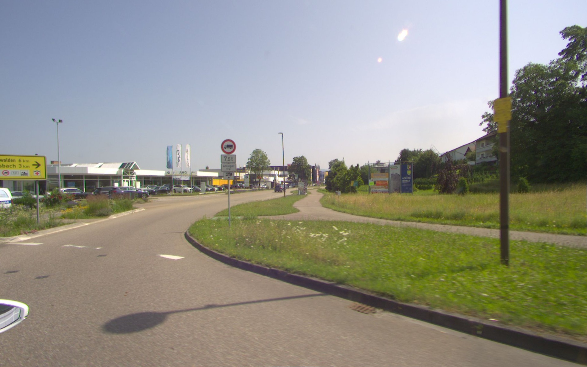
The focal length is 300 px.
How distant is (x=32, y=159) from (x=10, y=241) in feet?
15.4

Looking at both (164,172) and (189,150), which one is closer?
(189,150)

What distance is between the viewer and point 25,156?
12.6m

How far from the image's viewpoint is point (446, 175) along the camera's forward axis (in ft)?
128

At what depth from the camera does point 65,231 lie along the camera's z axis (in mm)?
11674

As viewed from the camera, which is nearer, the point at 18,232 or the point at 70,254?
the point at 70,254

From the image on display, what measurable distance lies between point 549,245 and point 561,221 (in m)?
4.42

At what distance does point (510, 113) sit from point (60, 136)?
43.6 meters

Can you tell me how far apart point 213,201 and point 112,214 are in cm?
1631

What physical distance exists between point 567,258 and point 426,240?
8.12 ft

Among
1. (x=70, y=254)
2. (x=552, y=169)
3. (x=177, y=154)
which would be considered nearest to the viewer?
(x=70, y=254)

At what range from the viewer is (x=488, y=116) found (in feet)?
148

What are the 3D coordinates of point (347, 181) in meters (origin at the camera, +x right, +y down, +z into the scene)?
(8.46, -1.14, 47.72)

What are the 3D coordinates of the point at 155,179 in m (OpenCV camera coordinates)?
(-31.35, -2.17, 68.10)

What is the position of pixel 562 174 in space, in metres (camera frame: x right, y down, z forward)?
(32.45, -1.71, 36.33)

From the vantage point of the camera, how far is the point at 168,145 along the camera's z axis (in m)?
48.6

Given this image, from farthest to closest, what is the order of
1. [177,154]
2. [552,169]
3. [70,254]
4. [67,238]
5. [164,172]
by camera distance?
[164,172] → [177,154] → [552,169] → [67,238] → [70,254]

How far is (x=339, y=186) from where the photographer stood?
53965mm

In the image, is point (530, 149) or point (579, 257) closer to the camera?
point (579, 257)

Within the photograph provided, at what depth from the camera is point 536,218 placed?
11.0 metres

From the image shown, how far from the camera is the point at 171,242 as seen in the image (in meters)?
9.05

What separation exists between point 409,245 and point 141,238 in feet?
27.2

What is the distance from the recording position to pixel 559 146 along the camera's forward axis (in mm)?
37076
